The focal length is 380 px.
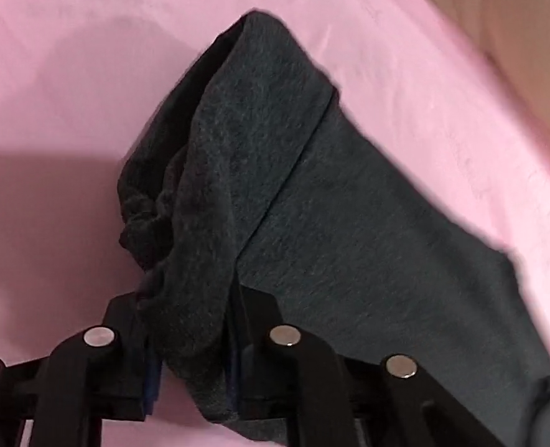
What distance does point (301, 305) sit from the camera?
0.153 metres

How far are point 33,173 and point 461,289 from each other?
0.843 feet

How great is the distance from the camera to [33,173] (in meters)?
0.125

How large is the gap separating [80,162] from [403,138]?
0.246m

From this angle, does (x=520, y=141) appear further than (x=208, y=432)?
Yes

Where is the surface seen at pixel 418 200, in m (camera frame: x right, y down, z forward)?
(0.092, -0.012, 0.233)

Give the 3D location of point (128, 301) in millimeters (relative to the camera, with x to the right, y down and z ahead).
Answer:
(-36, 20, 90)

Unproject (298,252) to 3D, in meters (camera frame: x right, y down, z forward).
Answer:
(0.010, 0.012, 0.155)

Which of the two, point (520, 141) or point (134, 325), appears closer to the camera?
point (134, 325)

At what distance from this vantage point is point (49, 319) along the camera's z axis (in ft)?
0.374

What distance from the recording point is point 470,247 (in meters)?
0.268

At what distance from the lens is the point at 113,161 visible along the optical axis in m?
0.147

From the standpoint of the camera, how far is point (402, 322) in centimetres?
19.1

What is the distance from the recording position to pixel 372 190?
0.636 ft

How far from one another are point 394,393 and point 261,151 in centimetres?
10.0

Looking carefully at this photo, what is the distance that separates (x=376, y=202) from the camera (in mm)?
194

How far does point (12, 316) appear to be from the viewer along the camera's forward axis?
0.347ft

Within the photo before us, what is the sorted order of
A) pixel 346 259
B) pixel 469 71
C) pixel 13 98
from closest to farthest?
pixel 13 98 < pixel 346 259 < pixel 469 71

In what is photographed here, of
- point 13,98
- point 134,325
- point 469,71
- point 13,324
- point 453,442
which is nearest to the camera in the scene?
point 453,442

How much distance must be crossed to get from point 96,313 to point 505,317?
0.987ft

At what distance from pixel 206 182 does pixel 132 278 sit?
5.3 cm

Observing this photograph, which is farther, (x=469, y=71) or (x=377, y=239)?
(x=469, y=71)

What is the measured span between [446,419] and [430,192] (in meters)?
0.256
